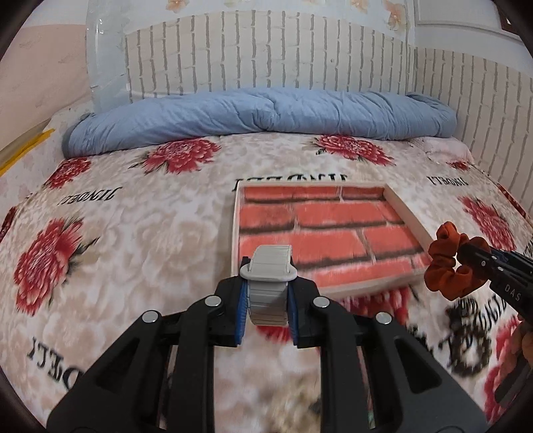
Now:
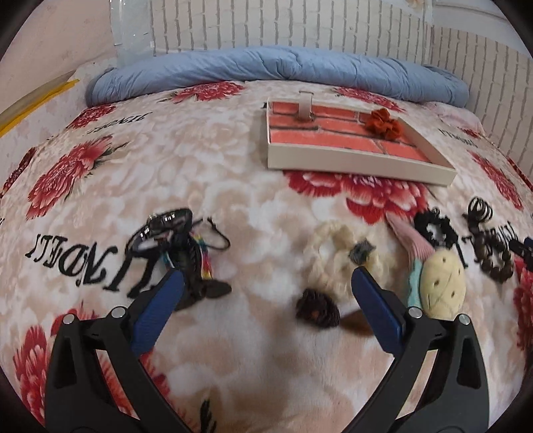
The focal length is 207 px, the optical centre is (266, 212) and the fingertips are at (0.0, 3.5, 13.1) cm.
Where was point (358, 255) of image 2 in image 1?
[316, 409]
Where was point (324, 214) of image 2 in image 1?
[291, 361]
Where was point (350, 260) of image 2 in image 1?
[310, 412]
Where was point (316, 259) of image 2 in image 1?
[280, 414]
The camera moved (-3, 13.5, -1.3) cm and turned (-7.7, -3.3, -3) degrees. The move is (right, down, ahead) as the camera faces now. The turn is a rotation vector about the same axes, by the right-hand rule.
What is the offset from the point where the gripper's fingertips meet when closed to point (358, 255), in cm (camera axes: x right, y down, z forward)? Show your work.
Match in image 1: (316, 409)
Lens distortion: too large to triangulate
Depth ≈ 15.7 cm
Right of the camera ≈ 7.7 cm
Down from the camera ≈ 3.6 cm
Offset = (right, down, depth) − fingertips = (7.7, 3.6, 15.7) − (0.0, 3.5, 13.1) = (7.7, 0.1, 2.6) cm
Between the fingers? no
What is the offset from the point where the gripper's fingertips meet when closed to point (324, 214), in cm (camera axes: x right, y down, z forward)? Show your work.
Match in image 1: (291, 361)
Lens distortion: too large to triangulate
Depth ≈ 20.8 cm
Right of the camera ≈ 6.0 cm
Down from the camera ≈ 0.2 cm
Offset = (right, down, depth) − fingertips = (6.0, 0.2, 20.8) − (0.0, 3.5, 13.1) = (6.0, -3.3, 7.7) cm
Between the fingers? no
